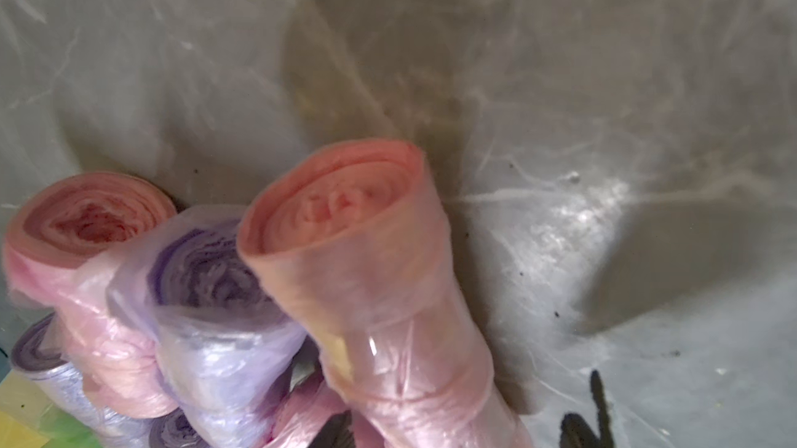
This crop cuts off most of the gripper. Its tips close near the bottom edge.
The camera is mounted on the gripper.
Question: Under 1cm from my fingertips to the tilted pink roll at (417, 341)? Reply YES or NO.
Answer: NO.

